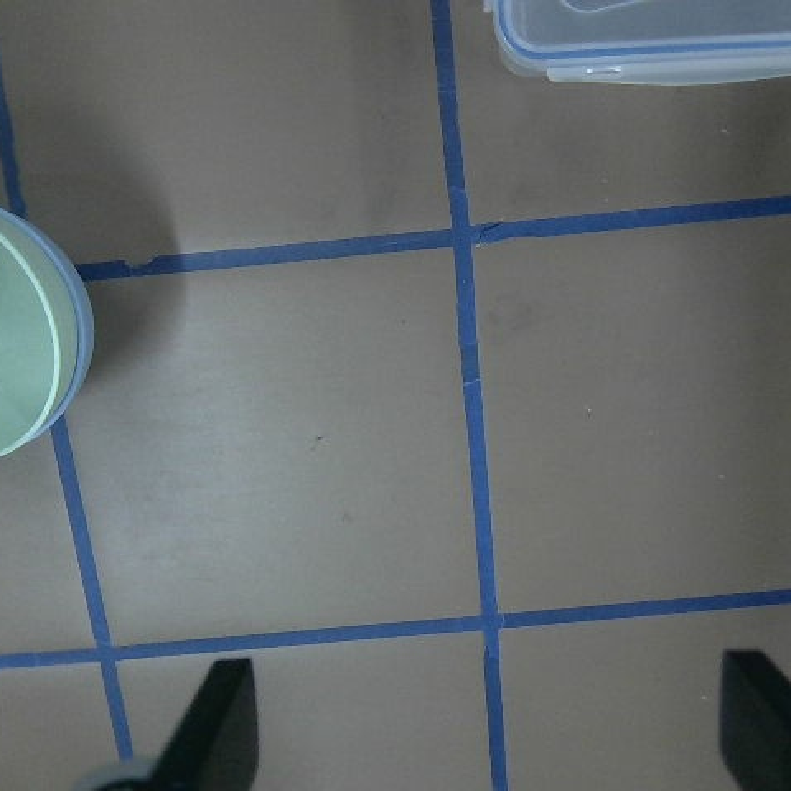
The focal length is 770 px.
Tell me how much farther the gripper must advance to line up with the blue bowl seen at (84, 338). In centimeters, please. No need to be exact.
24 cm
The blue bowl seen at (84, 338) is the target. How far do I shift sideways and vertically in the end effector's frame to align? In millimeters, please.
190 mm left, 61 mm up
